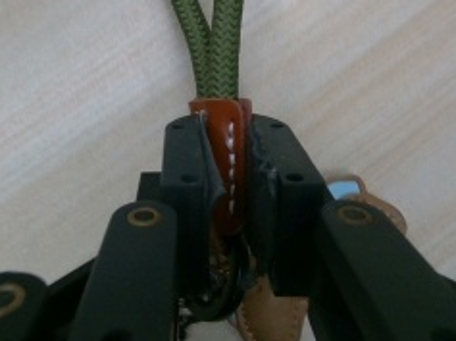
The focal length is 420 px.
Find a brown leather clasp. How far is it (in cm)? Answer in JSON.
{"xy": [228, 114], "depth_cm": 9.5}
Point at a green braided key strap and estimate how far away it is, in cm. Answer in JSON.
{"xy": [212, 39], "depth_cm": 9.6}
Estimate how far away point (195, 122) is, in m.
0.097
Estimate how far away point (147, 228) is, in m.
0.068
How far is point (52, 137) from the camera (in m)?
0.127
